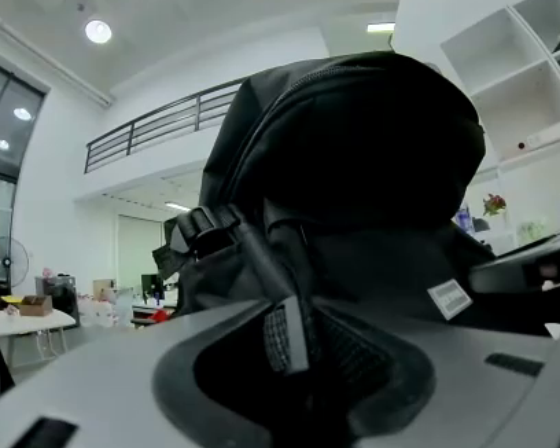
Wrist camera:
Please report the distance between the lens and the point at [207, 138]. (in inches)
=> Maybe 101.2 inches.
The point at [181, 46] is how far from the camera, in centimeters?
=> It's about 299.6 centimeters away.
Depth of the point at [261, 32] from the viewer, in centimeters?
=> Around 286.9 centimeters.
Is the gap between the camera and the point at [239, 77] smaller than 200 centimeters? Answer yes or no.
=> no
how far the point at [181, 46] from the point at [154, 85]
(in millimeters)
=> I get 973 millimeters.
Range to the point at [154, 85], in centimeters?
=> About 328.5 centimeters from the camera.
